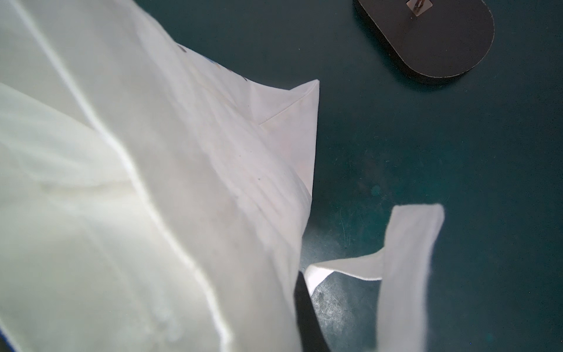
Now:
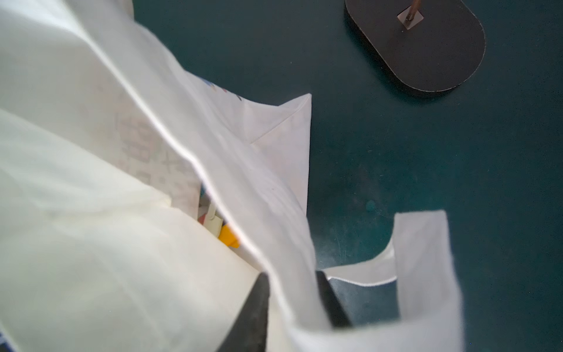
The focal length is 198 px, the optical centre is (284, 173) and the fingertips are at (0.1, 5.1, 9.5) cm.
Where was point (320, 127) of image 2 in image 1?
[327, 113]
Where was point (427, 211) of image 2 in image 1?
[425, 203]
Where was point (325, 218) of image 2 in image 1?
[330, 202]
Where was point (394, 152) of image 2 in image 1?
[401, 139]
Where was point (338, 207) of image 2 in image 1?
[343, 192]
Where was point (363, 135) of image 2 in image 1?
[370, 121]
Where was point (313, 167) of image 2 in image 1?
[320, 152]
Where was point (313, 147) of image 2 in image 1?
[320, 132]
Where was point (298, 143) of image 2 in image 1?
[306, 128]
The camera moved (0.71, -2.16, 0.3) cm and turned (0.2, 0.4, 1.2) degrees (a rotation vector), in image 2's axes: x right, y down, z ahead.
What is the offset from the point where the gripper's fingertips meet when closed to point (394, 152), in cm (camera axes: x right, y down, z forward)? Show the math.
In image 1: (401, 139)
Lens distortion: small
Corrected for the turn = (401, 139) rotated by (-0.2, -0.4, -1.2) degrees = (398, 137)
Shift in y = 137 - 152 = -15 px
Pixels from centre = 137 - 173 = -36 px
Depth = (focal length * move down - pixels from centre * move ahead) / shift = (198 * (-2.16) - (-36) * 0.3) / (-15) = (-427.68 - (-10.8)) / (-15) = -416.88 / (-15) = 27.8 cm
Right of the camera ~ 15.4 cm
Down from the camera ~ -2.7 cm
From the fingertips = (right, down, depth) - fingertips = (15.4, -2.7, 27.8) - (0.1, 5.1, 9.5) = (15.3, -7.8, 18.3) cm
Between the fingers? no
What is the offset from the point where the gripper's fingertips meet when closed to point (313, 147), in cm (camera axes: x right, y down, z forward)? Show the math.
In image 1: (320, 132)
Lens distortion: small, but non-square pixels can throw off triangulation
Depth ~ 30.4 cm
Right of the camera ~ 4.5 cm
Down from the camera ~ -3.7 cm
From the fingertips = (right, down, depth) - fingertips = (4.5, -3.7, 30.4) - (0.1, 5.1, 9.5) = (4.4, -8.8, 20.9) cm
Between the fingers? no
